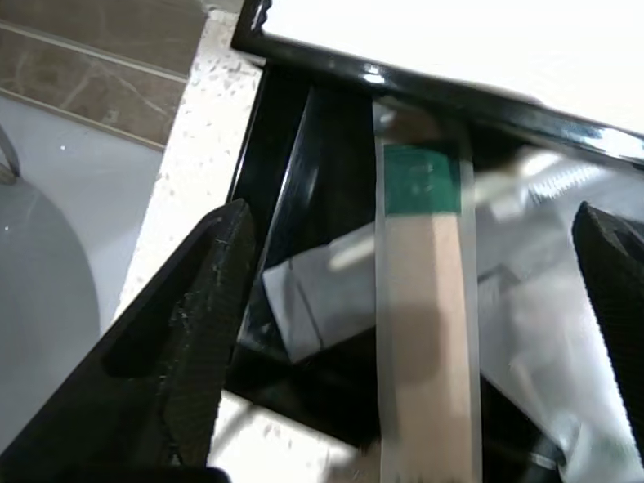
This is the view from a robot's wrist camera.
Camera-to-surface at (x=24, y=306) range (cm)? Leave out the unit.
67.0
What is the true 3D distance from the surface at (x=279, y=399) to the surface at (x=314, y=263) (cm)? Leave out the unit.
5.6
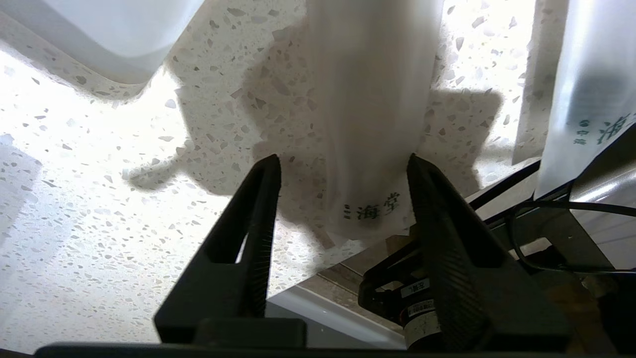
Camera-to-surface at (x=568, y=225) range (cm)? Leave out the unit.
26.4
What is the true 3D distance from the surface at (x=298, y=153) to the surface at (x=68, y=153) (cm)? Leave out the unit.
9.3
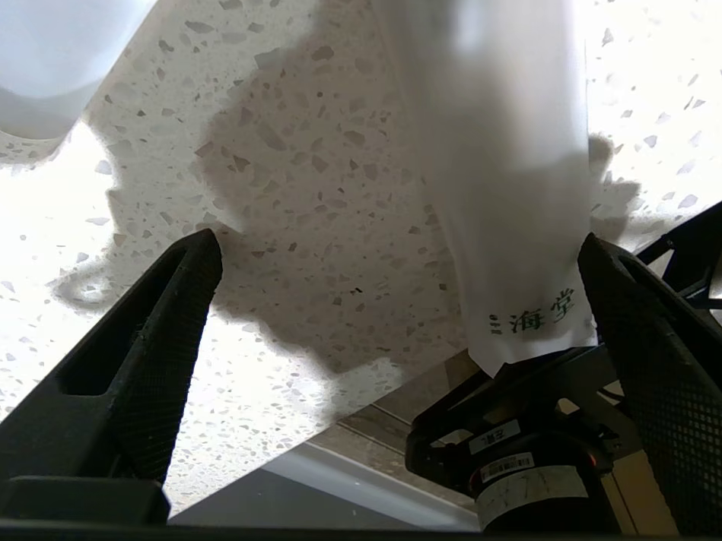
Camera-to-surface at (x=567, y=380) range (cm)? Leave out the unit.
30.7
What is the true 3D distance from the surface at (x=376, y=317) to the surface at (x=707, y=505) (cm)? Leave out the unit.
9.3
